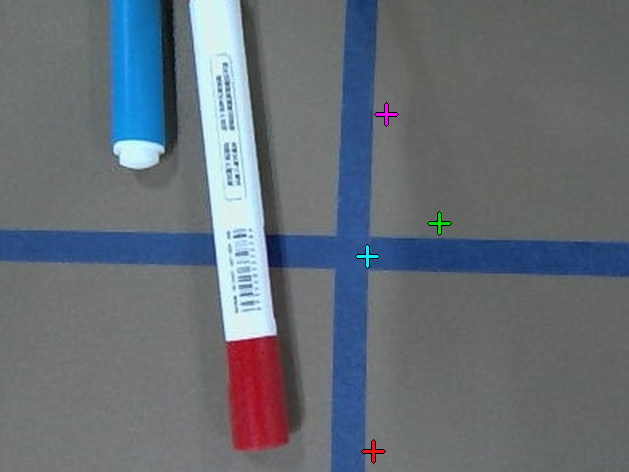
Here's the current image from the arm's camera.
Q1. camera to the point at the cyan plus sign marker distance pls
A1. 21.9 cm

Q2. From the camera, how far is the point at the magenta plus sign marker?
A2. 22.4 cm

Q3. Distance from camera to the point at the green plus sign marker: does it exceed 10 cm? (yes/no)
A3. yes

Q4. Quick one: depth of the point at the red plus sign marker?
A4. 21.2 cm

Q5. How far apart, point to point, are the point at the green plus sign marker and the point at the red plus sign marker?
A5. 6.9 cm

